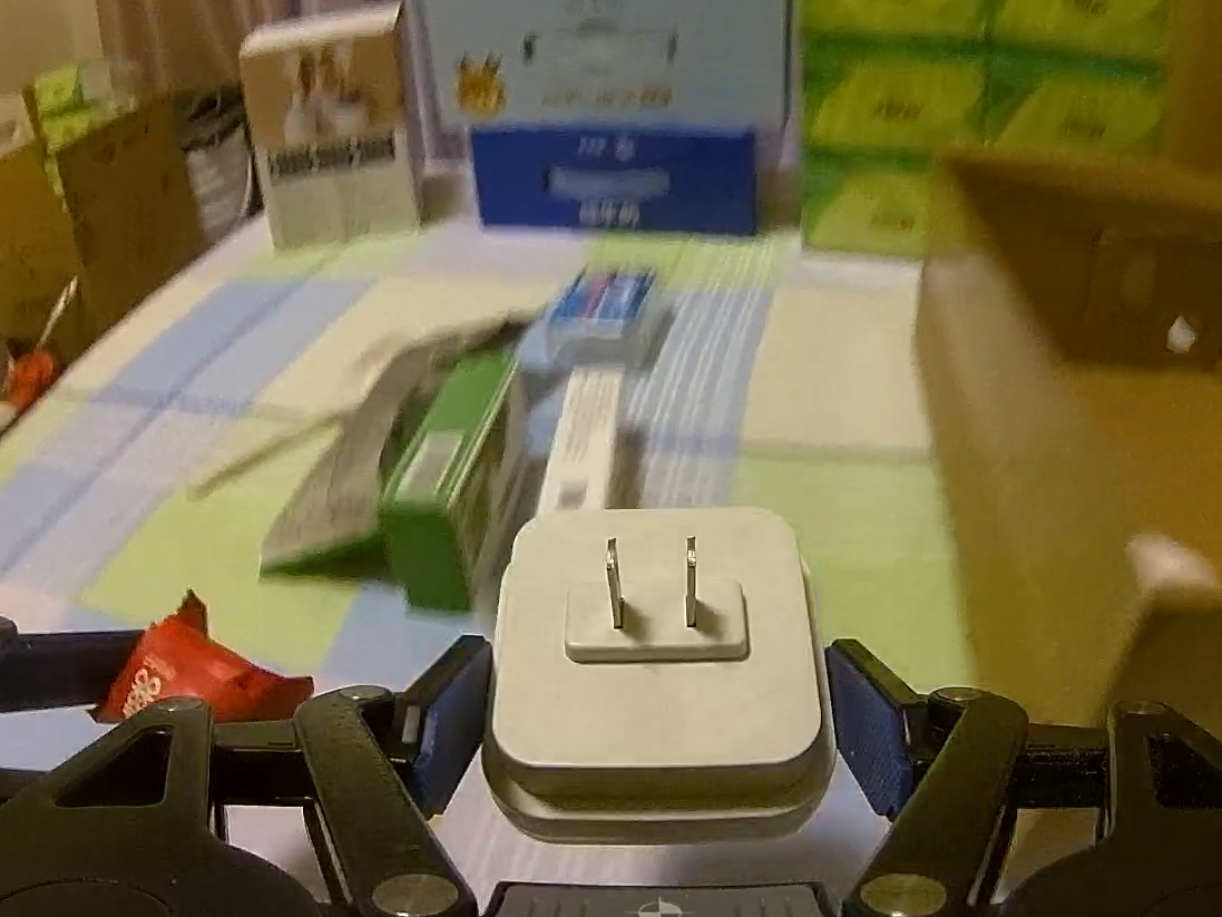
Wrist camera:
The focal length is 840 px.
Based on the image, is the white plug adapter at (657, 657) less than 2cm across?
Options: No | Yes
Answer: No
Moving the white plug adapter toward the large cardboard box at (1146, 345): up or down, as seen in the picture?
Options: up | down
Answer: up
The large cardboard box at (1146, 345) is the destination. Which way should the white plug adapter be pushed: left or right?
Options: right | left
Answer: right
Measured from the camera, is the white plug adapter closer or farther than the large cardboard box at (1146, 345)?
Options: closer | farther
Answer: closer
